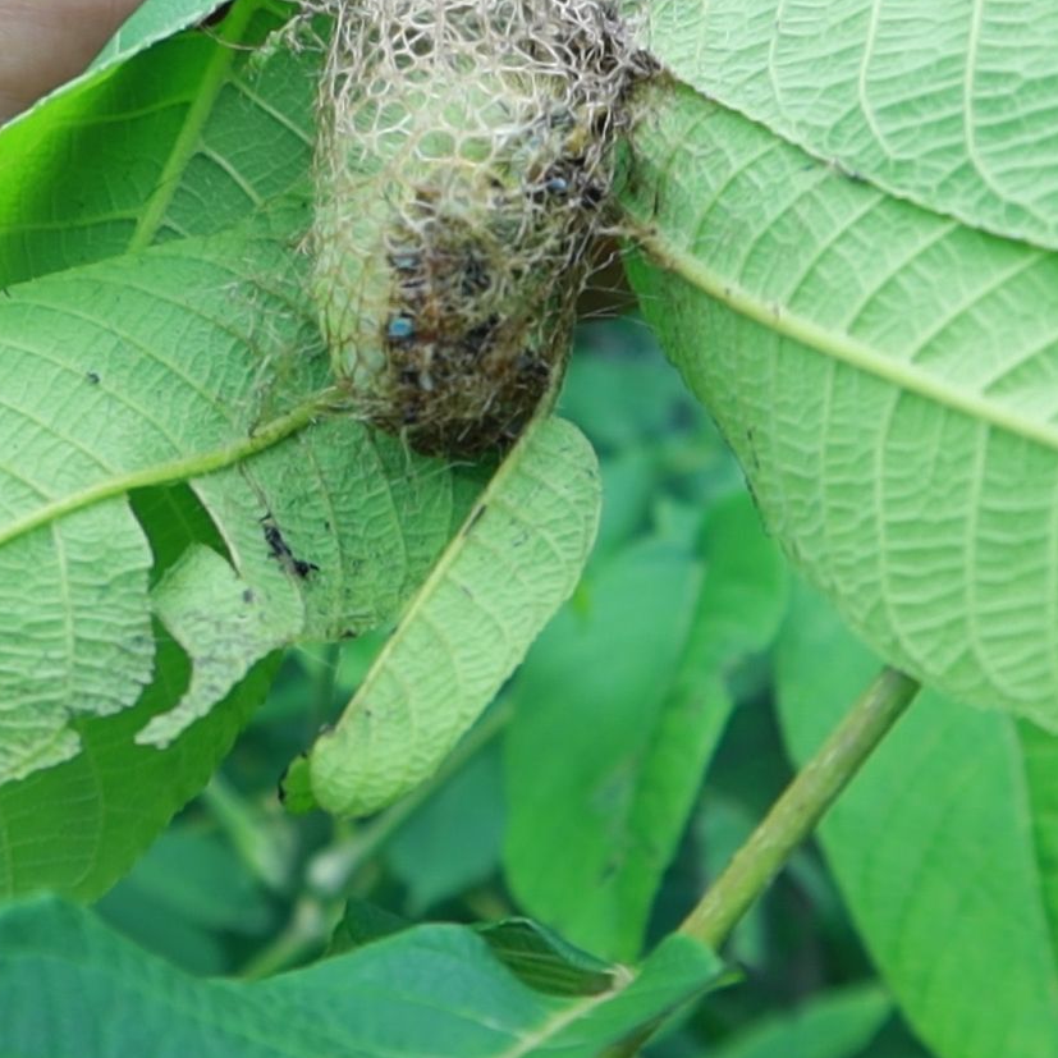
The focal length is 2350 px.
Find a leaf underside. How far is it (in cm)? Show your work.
Location: (465, 622)
Opposite edges: (337, 813), (584, 436)
Size in pixels = sqrt((584 - 337)**2 + (813 - 436)**2) = 451 px
Real size ~ 4.5 cm
Depth = focal length * real size / size in pixels = 2350 * 4.5 / 451 = 23.4 cm
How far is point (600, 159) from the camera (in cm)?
25.9
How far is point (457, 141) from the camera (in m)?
0.257
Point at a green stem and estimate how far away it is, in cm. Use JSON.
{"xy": [763, 859], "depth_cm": 23.7}
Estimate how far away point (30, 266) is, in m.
0.254
